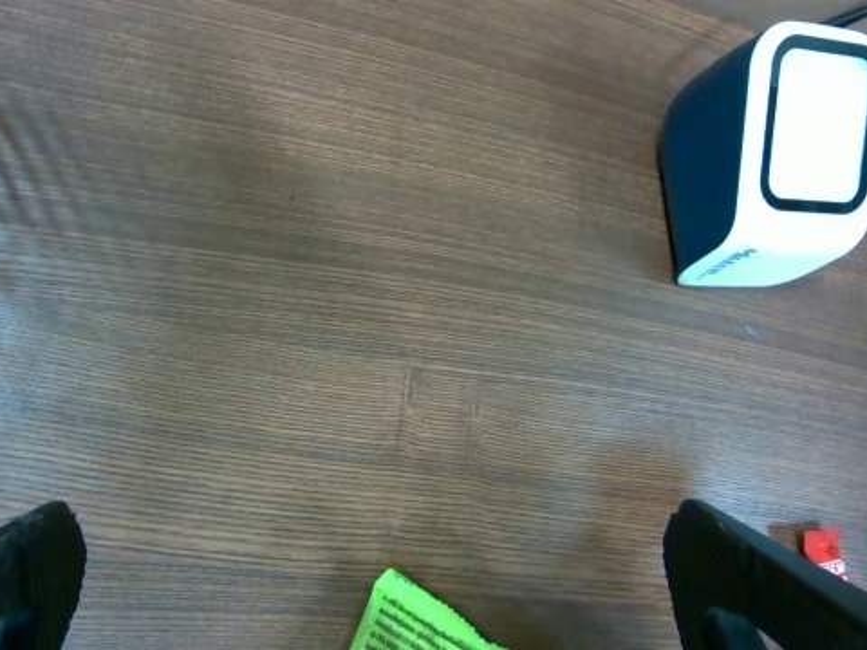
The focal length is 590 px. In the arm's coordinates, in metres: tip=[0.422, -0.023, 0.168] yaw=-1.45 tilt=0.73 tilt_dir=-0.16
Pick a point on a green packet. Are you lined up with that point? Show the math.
Green packet: pixel (409, 622)
Where the gripper would land if it went straight down: (278, 492)
Error right in the image ≈ 0.060 m
Error up in the image ≈ -0.056 m
Image right, in the arm's axes = (cos(yaw), sin(yaw)) = (cos(-1.45), sin(-1.45)) = (0.121, -0.993)
Image up, in the arm's axes = (-sin(yaw), cos(yaw)) = (0.993, 0.121)
Move = error right × image right + error up × image up = 0.060 × (0.121, -0.993) + (-0.056) × (0.993, 0.121) = (-0.048, -0.066) m
Target = tip + move = (0.422, -0.023) + (-0.048, -0.066) = (0.374, -0.089) m
Length of the move = √((-0.048)² + (-0.066)²) = 0.082 m
Lined up (within 0.02 m)? 0.082 ≥ 0.02, so no
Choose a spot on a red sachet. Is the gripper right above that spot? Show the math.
Red sachet: pixel (822, 540)
Where the gripper would land if it went straight down: (278, 492)
Error right in the image ≈ 0.309 m
Error up in the image ≈ -0.027 m
Image right, in the arm's axes = (cos(yaw), sin(yaw)) = (cos(-1.45), sin(-1.45)) = (0.121, -0.993)
Image up, in the arm's axes = (-sin(yaw), cos(yaw)) = (0.993, 0.121)
Move = error right × image right + error up × image up = 0.309 × (0.121, -0.993) + (-0.027) × (0.993, 0.121) = (0.011, -0.310) m
Target = tip + move = (0.422, -0.023) + (0.011, -0.310) = (0.433, -0.333) m
Length of the move = √(0.011² + (-0.310)²) = 0.310 m
Lined up (within 0.02 m)? 0.310 ≥ 0.02, so no
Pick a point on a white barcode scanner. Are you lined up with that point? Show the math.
White barcode scanner: pixel (770, 138)
Where the gripper would land if it went straight down: (278, 492)
Error right in the image ≈ 0.228 m
Error up in the image ≈ 0.173 m
Image right, in the arm's axes = (cos(yaw), sin(yaw)) = (cos(-1.45), sin(-1.45)) = (0.121, -0.993)
Image up, in the arm's axes = (-sin(yaw), cos(yaw)) = (0.993, 0.121)
Move = error right × image right + error up × image up = 0.228 × (0.121, -0.993) + 0.173 × (0.993, 0.121) = (0.199, -0.205) m
Target = tip + move = (0.422, -0.023) + (0.199, -0.205) = (0.621, -0.228) m
Length of the move = √(0.199² + (-0.205)²) = 0.286 m
Lined up (within 0.02 m)? 0.286 ≥ 0.02, so no
